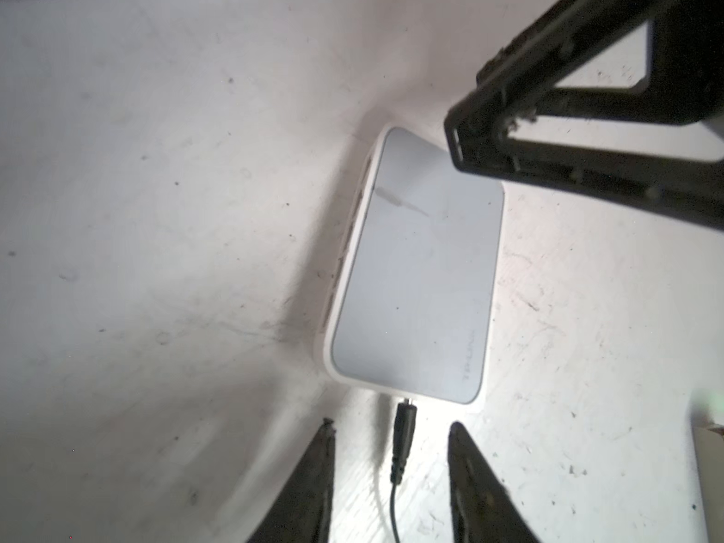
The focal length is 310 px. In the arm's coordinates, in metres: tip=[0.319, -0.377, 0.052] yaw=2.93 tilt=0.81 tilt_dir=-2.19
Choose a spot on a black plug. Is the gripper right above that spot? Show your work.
Black plug: pixel (405, 417)
Where the gripper would land: (353, 416)
Offset right in the image ≈ 0.021 m
Offset up in the image ≈ -0.001 m
Image right, in the arm's axes = (cos(yaw), sin(yaw)) = (cos(2.93), sin(2.93)) = (-0.978, 0.210)
Image up, in the arm's axes = (-sin(yaw), cos(yaw)) = (-0.210, -0.978)
Move = offset right · image right + offset up · image up = 0.021 · (-0.978, 0.210) + (-0.001) · (-0.210, -0.978) = (-0.020, 0.005) m
Target = tip + move = (0.319, -0.377) + (-0.020, 0.005) = (0.299, -0.372) m
Distance to move = √((-0.020)² + 0.005²) = 0.021 m
Lined up (within 0.02 m)? 0.021 ≥ 0.02, so no
